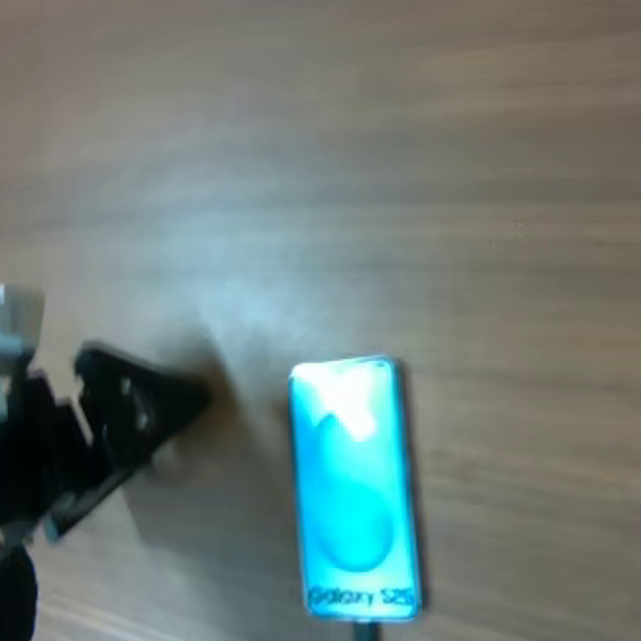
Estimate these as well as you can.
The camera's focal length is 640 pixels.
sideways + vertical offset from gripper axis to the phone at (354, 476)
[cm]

right by 0.4 / down by 14.5

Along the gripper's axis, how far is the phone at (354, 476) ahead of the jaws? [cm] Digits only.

23.2

